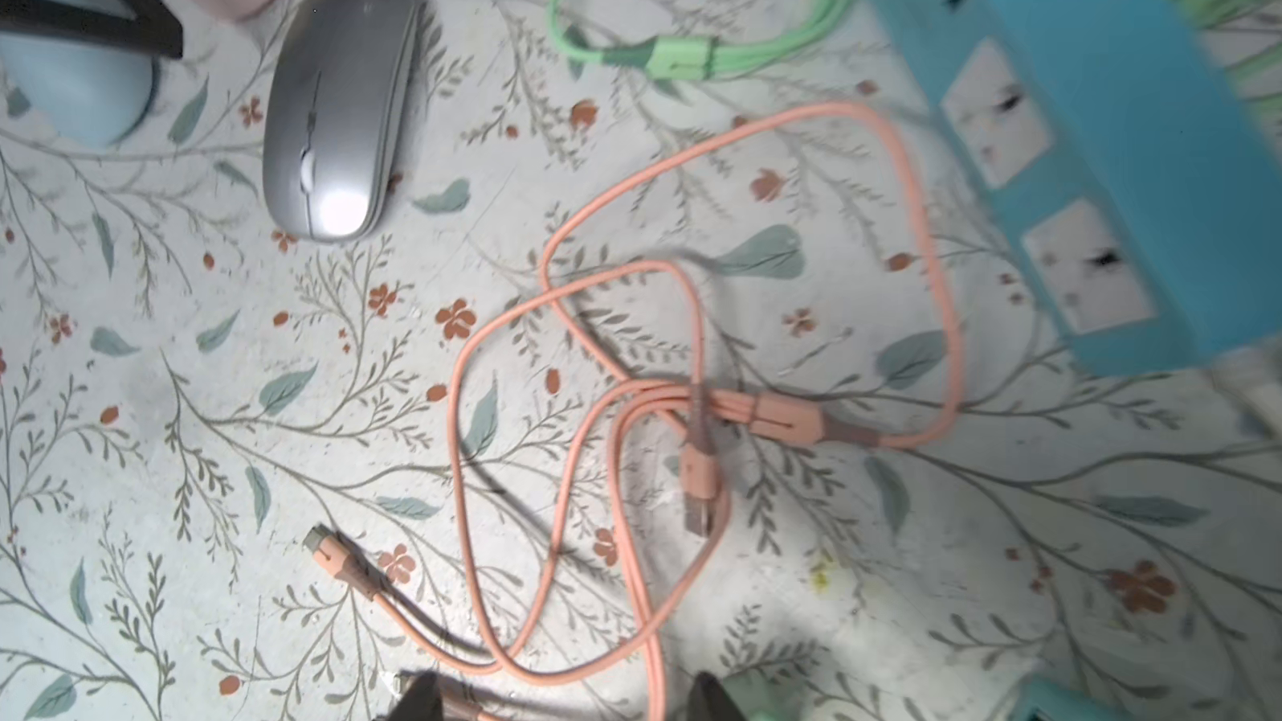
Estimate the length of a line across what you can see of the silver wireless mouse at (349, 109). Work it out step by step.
Real span ≈ 5.9 cm
Opposite edges: (269, 94), (400, 119)
Span in pixels = √((400 − 269)² + (119 − 94)²) = 133 px
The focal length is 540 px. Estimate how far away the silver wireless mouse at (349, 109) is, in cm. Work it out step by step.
Depth = focal length × real span / span in pixels = 540 × 5.9 / 133 = 24.0 cm
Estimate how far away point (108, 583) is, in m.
0.249
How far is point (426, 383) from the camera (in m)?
0.224
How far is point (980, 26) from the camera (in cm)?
15.5
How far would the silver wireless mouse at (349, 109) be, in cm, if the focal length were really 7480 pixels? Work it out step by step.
Depth = focal length × real span / span in pixels = 7480 × 5.9 / 133 = 331.8 cm
